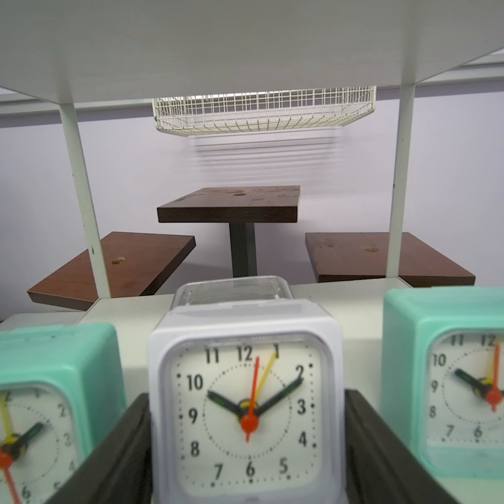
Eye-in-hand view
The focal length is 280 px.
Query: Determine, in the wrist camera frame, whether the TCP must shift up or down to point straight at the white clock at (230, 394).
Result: up
